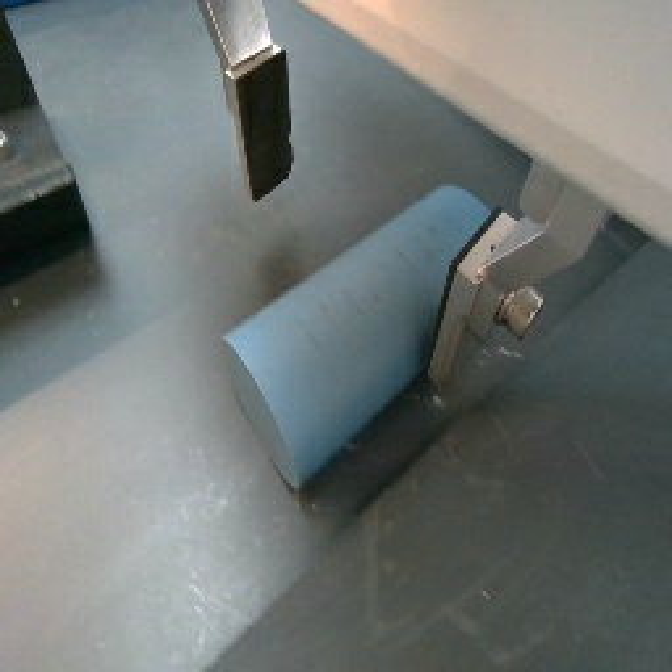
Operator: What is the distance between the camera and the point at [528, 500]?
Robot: 93 mm
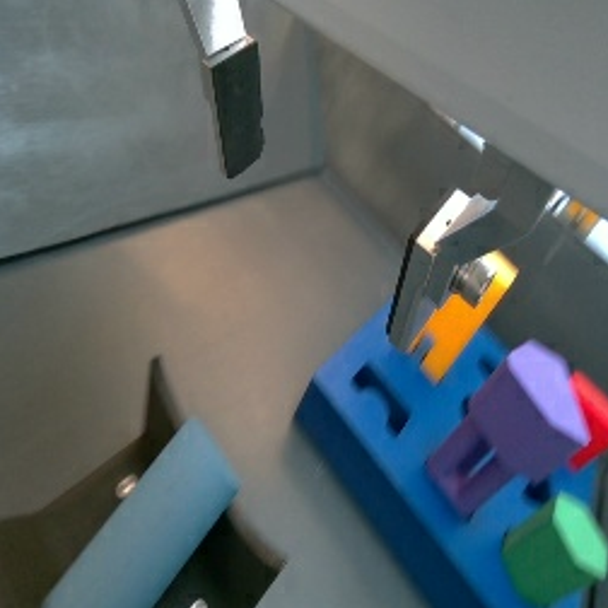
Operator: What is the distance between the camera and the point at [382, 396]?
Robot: 340 mm
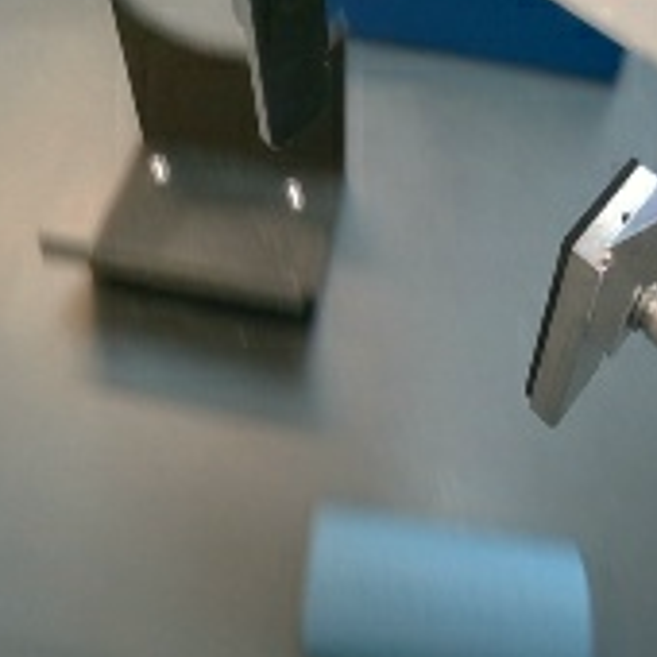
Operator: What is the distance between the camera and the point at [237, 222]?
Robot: 326 mm
